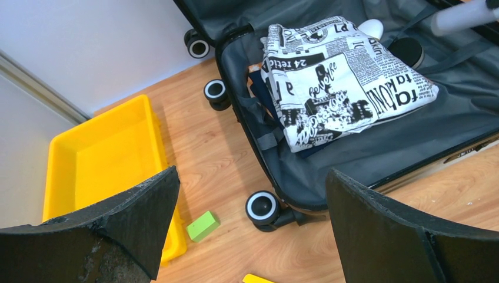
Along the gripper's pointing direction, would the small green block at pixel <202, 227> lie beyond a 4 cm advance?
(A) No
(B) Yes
B
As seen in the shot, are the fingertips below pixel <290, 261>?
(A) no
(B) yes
A
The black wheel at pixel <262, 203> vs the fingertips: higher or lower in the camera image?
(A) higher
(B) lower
B
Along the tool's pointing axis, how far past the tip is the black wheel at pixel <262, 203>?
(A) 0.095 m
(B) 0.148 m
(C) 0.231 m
A
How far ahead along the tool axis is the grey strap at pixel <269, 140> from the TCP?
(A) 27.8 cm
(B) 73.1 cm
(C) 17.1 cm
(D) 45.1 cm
C
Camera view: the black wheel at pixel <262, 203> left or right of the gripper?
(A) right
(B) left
A
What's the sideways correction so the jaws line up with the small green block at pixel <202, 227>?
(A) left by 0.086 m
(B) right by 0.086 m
A
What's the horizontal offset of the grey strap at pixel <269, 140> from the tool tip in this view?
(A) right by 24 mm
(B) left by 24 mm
A
